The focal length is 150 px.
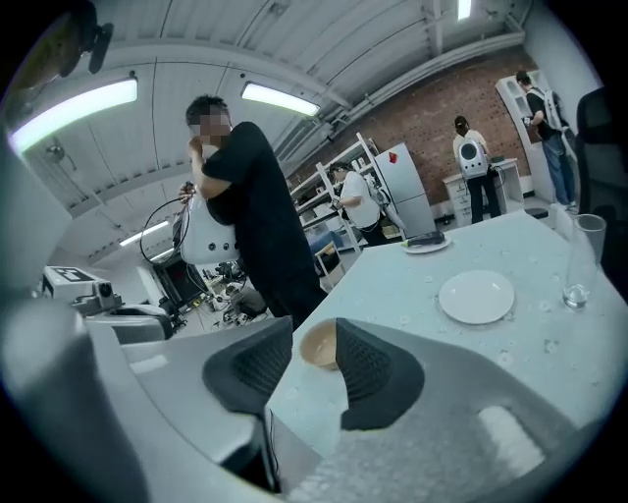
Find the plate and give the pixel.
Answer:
(475,297)

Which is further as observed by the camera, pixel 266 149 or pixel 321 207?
pixel 321 207

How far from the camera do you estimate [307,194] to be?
3.79 meters

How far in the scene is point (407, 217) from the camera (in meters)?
2.17

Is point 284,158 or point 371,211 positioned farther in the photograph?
point 284,158

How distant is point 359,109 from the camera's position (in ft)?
6.68

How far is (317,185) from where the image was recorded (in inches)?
136.30

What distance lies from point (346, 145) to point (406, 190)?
1660mm

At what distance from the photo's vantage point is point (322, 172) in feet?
9.02

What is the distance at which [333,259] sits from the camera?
67.22 inches

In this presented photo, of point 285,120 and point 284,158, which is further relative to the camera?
point 284,158

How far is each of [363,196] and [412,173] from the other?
1113mm

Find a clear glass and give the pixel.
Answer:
(586, 257)

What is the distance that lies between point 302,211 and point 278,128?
203.6 centimetres

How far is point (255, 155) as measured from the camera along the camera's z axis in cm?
49.1

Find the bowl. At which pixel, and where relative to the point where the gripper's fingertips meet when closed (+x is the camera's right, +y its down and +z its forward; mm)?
(316, 346), offset (13, 163, 173)

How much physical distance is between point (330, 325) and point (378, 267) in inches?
12.24

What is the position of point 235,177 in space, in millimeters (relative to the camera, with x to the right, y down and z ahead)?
(-272, -235, 453)

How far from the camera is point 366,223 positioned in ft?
5.46

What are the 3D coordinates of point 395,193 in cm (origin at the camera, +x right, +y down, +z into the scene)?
(132.9, -83.8, 213.9)
